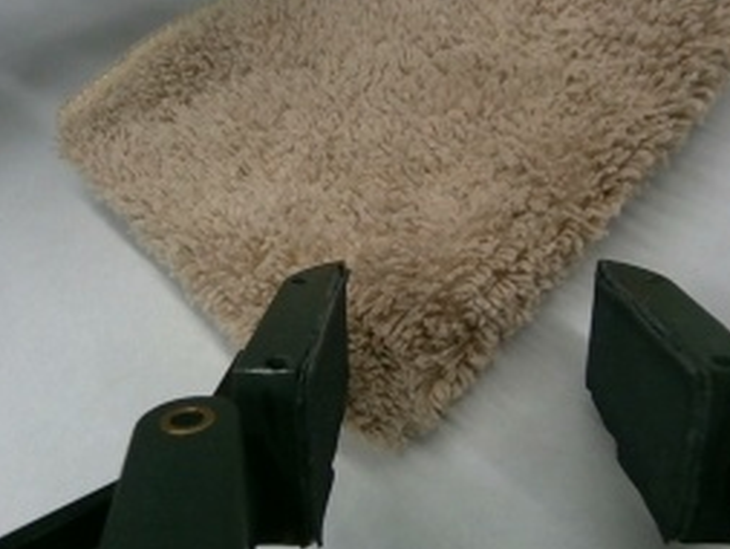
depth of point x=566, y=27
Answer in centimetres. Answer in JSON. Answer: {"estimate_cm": 12.9}
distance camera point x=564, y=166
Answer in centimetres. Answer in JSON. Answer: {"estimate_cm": 11.0}
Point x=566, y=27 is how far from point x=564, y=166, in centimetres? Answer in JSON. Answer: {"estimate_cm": 3.9}
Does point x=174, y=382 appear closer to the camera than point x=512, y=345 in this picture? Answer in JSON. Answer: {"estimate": false}
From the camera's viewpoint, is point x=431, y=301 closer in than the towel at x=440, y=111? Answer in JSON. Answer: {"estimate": true}
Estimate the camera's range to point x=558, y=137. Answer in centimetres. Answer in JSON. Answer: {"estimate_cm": 11.4}
